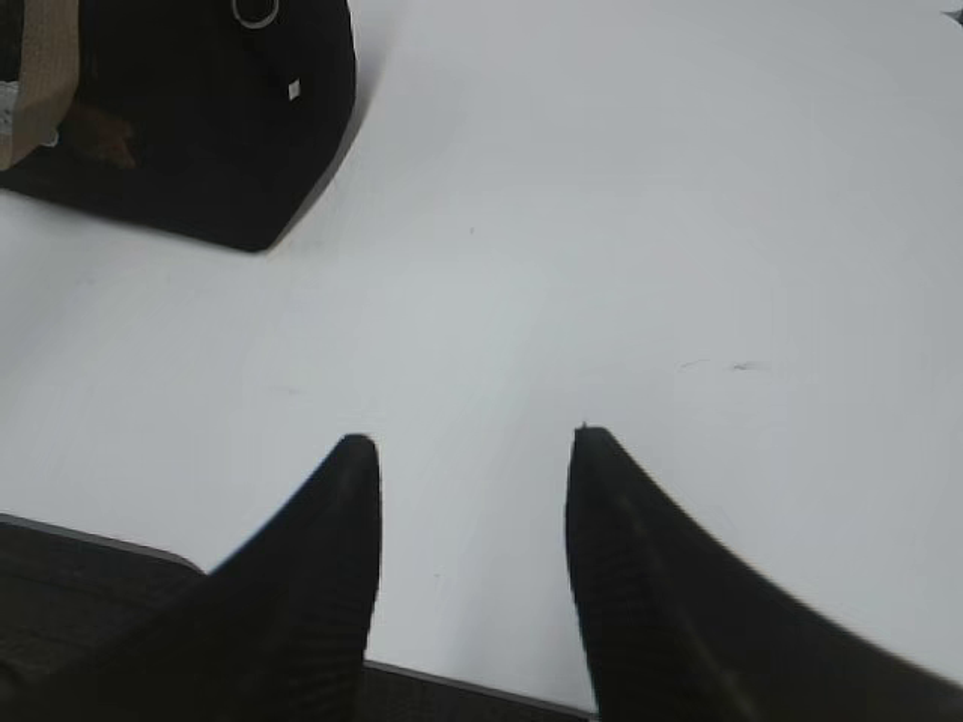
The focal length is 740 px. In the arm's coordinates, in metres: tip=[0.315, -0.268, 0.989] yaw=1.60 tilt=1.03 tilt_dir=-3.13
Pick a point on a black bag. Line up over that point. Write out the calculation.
Black bag: at (205, 121)
Where the gripper would land: (457, 698)
Offset right in the picture ≈ -0.134 m
Offset up in the picture ≈ 0.269 m
Picture right, in the arm's axes = (cos(yaw), sin(yaw)) = (cos(1.60), sin(1.60)) = (-0.029, 1.000)
Picture up, in the arm's axes = (-sin(yaw), cos(yaw)) = (-1.000, -0.029)
Move = offset right × picture right + offset up × picture up = -0.134 × (-0.029, 1.000) + 0.269 × (-1.000, -0.029) = (-0.265, -0.142) m
Target = tip + move = (0.315, -0.268) + (-0.265, -0.142) = (0.050, -0.410) m
Distance to move = √((-0.265)² + (-0.142)²) = 0.301 m
Lined up before moving (within 0.02 m)? 0.301 ≥ 0.02, so no
